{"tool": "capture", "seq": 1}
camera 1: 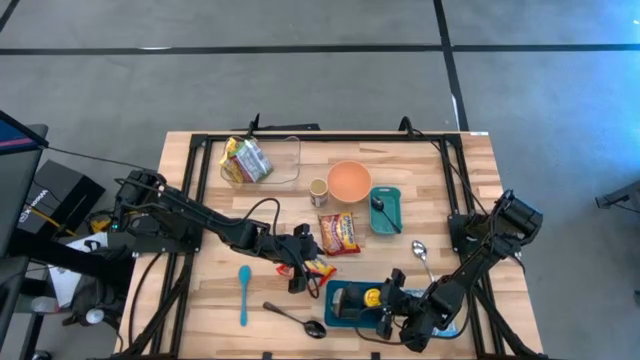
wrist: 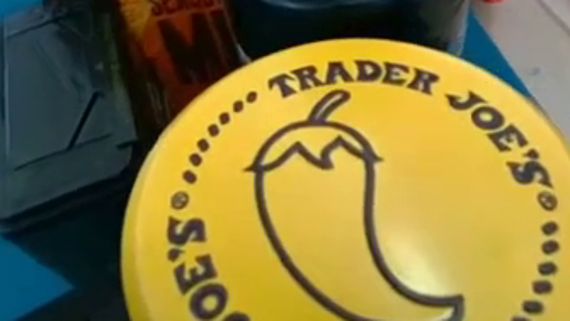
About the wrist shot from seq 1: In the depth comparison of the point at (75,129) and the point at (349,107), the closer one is the point at (349,107).
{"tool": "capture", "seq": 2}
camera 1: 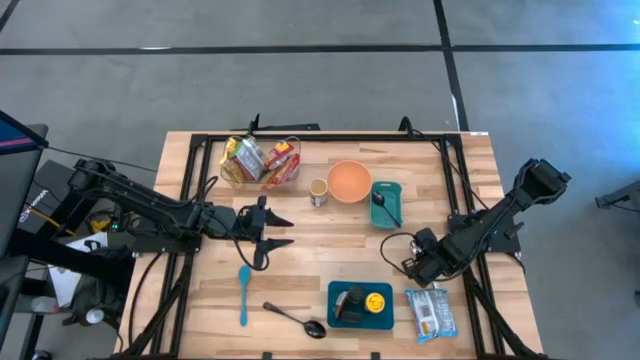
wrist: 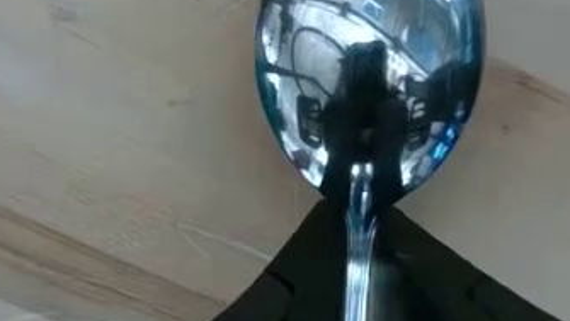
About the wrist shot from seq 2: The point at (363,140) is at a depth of 9.2 centimeters.
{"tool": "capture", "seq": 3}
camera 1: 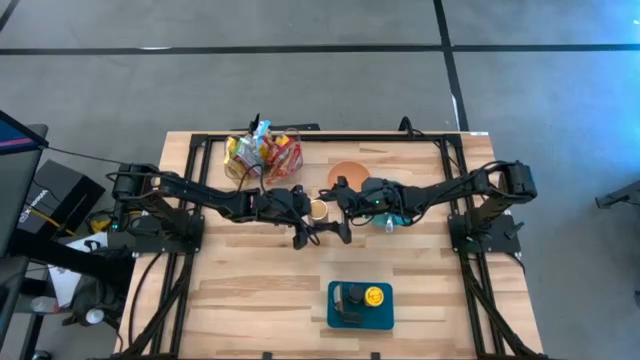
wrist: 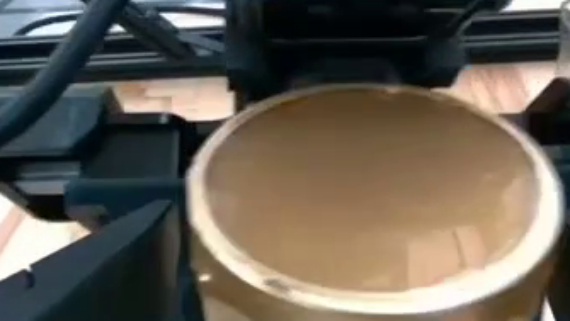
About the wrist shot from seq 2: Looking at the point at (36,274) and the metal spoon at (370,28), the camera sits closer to the metal spoon at (370,28).
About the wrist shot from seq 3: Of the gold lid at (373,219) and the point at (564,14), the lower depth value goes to the gold lid at (373,219).
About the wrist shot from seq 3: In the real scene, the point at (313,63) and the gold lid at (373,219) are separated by 4.9 centimeters, point to point.
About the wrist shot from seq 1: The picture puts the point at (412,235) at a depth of 5.7 centimeters.
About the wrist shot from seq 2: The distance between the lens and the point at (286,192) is 10.9 centimeters.
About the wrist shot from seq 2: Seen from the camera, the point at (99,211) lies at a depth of 11.1 centimeters.
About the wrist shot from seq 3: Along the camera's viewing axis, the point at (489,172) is 9.5 centimeters out.
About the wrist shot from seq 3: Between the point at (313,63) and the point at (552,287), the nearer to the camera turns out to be the point at (552,287).
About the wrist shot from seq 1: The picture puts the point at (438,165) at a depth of 6.1 centimeters.
